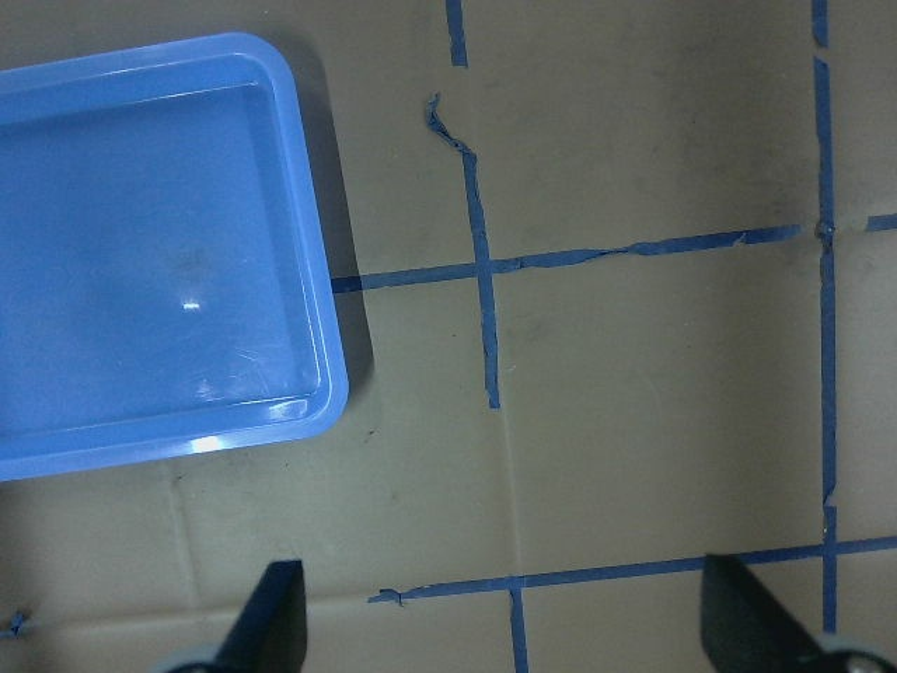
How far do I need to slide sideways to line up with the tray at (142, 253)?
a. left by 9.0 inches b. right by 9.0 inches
a
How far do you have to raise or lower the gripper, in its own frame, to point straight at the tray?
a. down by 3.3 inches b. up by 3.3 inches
b
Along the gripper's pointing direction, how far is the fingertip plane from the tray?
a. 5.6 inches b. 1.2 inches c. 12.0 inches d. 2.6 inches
c
